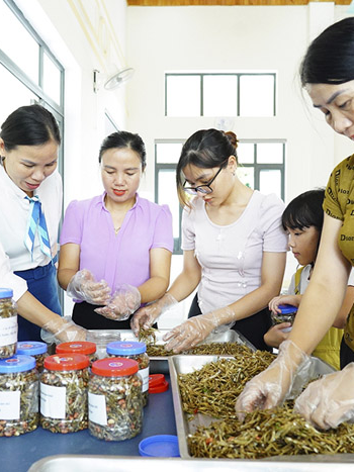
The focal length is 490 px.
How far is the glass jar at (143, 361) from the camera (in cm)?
106.6
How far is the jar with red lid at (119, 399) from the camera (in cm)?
91.4
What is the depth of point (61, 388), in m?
0.940
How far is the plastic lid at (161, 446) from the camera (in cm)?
88.9
